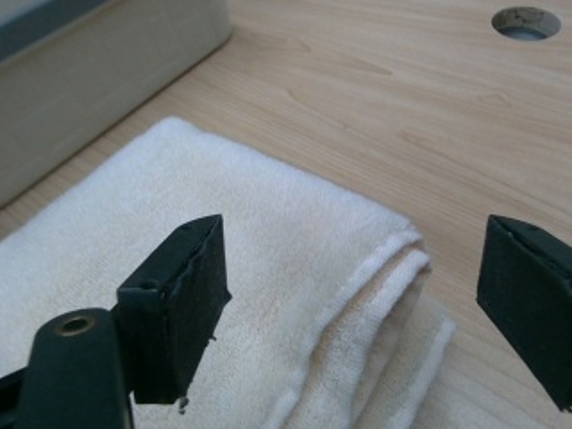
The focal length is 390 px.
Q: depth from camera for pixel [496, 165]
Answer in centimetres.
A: 21.0cm
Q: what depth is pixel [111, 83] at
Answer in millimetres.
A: 266mm
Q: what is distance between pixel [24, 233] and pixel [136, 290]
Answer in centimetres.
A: 13.0cm
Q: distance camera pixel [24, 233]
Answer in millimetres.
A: 166mm
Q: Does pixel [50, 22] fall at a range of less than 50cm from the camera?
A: Yep
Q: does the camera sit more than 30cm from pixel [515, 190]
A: Nope
